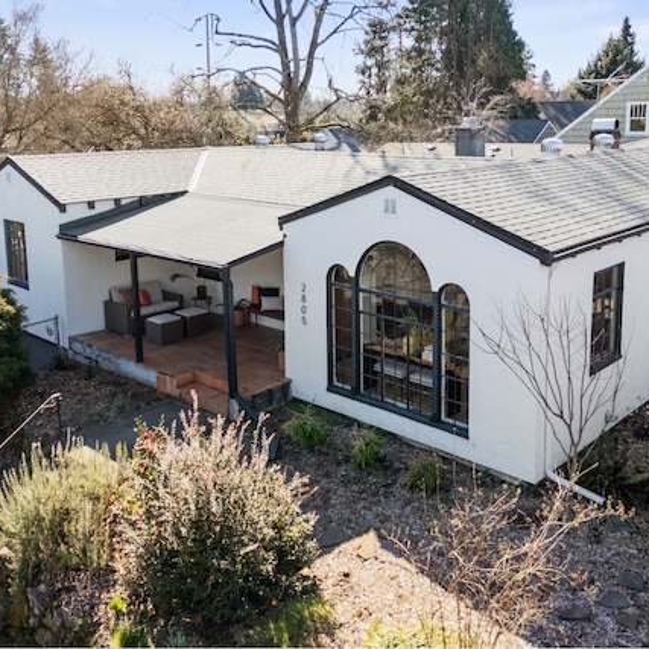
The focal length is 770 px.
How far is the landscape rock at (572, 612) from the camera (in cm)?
803.9
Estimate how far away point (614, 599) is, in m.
8.305
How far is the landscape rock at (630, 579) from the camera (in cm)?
868.8
